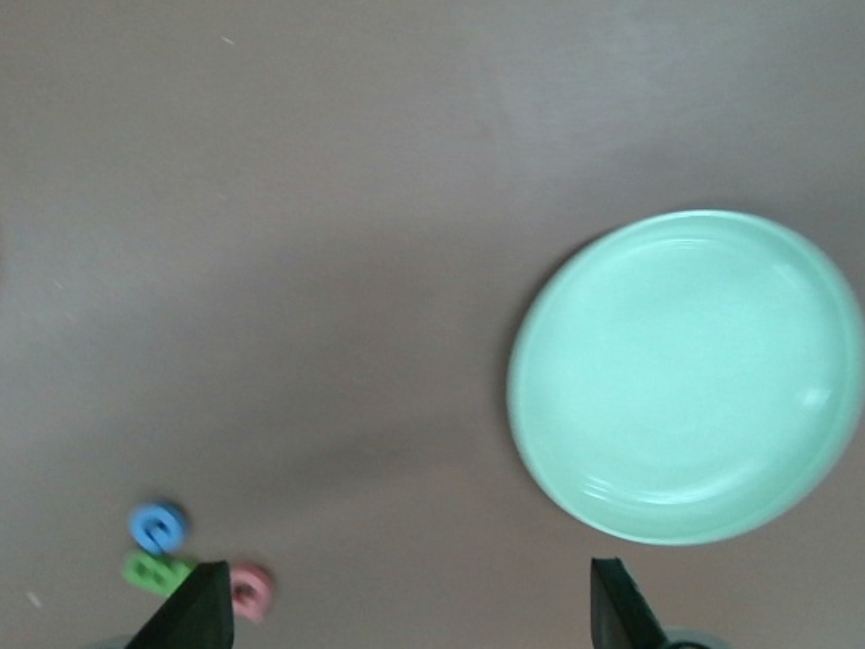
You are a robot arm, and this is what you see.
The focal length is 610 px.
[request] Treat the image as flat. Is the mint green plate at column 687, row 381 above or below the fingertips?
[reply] In the image, the mint green plate at column 687, row 381 is above the fingertips.
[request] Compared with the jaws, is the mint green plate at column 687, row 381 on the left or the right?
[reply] Should be right.
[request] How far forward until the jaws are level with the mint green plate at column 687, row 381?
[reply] I'd say 20 centimetres.
